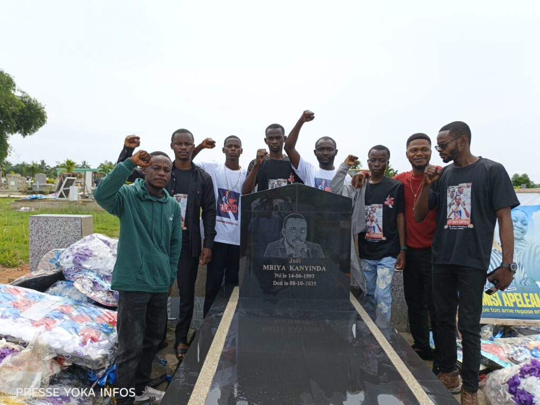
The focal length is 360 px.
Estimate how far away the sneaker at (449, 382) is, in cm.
226.0
